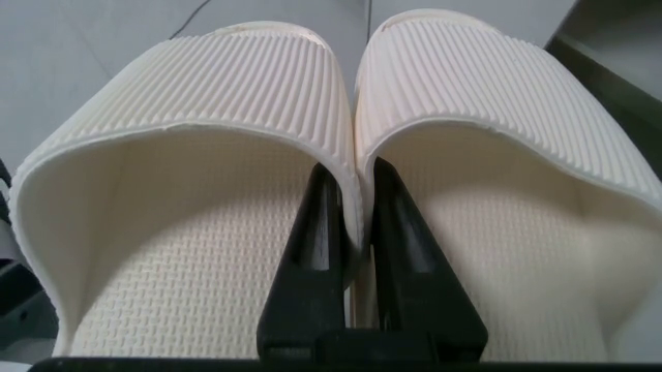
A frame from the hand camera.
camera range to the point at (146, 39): 92.3 cm
